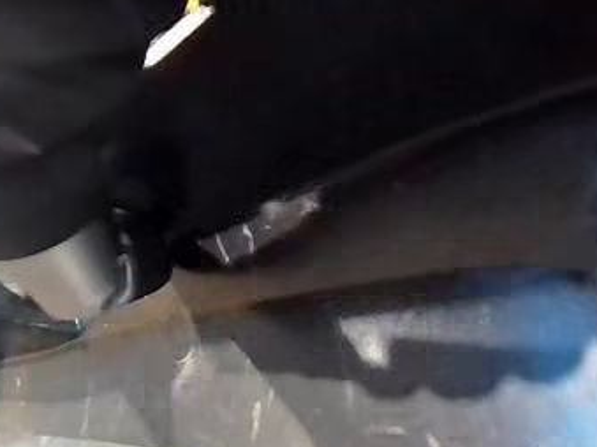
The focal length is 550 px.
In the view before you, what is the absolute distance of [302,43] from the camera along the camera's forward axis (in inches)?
3.72

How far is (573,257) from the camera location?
8.4 centimetres

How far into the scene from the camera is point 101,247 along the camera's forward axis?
0.107 m

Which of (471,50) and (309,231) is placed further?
(309,231)

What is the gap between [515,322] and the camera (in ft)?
0.282

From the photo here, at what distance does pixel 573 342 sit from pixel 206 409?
8.5cm

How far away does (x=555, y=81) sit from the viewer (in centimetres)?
9.6

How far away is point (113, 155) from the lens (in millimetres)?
107

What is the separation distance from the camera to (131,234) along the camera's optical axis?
12.4 cm

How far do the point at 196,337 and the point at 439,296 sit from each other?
0.227 feet

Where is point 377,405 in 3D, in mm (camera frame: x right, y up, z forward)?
(14, -32, 98)

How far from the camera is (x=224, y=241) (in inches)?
5.60

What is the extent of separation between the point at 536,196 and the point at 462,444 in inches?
1.61

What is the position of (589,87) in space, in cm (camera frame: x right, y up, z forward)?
(4.7, 2.2, 9.3)

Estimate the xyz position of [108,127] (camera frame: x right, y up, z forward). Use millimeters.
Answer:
(-34, 17, 100)

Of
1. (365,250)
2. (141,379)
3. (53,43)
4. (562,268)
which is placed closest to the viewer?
(53,43)

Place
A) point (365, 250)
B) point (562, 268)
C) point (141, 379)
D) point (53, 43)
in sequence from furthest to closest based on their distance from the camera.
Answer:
point (141, 379) → point (365, 250) → point (562, 268) → point (53, 43)

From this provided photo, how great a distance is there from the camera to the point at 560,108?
0.094 meters

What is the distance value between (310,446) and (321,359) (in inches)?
0.64

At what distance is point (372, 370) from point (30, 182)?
0.066 metres

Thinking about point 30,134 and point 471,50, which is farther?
point 471,50

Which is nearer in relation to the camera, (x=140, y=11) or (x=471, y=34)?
(x=140, y=11)
